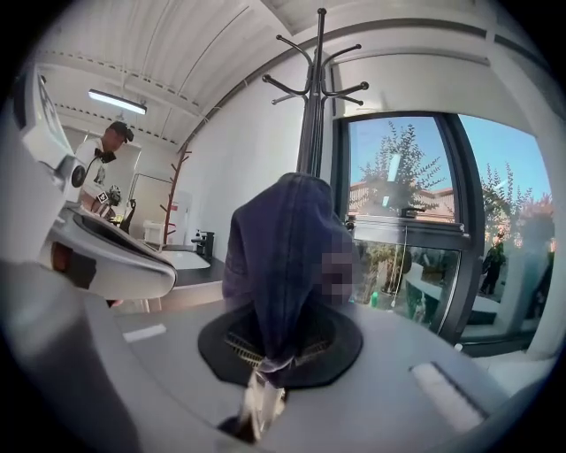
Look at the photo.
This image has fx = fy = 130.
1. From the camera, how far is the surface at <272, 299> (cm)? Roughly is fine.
Looks like 8 cm.
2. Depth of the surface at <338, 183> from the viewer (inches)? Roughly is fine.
Approximately 27 in.
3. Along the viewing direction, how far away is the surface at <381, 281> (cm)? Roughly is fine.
Close to 63 cm.
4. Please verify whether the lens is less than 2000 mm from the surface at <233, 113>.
yes
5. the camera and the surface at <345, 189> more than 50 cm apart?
yes
